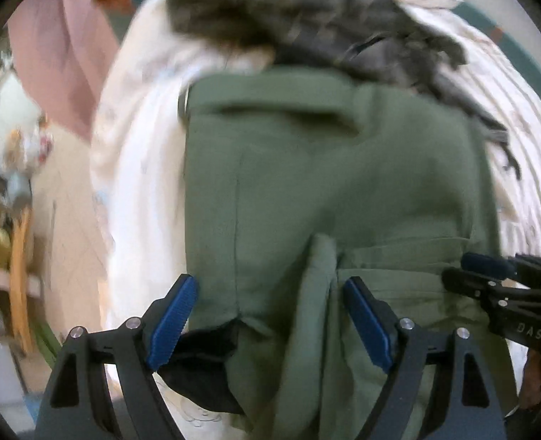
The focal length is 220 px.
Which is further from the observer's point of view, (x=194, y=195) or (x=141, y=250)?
(x=141, y=250)

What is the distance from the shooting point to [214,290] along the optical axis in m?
0.118

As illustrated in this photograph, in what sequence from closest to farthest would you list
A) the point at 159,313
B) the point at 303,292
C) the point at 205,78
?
the point at 159,313 < the point at 303,292 < the point at 205,78

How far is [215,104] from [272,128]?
0.141 feet

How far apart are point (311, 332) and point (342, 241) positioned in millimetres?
58

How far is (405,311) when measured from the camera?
11.4 cm

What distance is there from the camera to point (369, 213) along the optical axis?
0.419 ft

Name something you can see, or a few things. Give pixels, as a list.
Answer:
- pink cloth [56,62]

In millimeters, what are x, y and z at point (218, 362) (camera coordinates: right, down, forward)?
(-31, 86, 111)

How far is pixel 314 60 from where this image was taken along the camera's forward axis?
0.192 m

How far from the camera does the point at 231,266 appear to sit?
119 mm

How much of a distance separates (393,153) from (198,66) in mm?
241

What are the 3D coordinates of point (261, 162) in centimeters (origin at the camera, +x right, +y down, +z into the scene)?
(-0.5, -3.5, 13.0)

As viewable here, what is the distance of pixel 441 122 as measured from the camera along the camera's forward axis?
0.123m

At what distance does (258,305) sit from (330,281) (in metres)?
0.043

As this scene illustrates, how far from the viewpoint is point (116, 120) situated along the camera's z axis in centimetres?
20.7

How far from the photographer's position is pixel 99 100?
0.651ft

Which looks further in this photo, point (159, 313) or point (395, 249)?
point (395, 249)
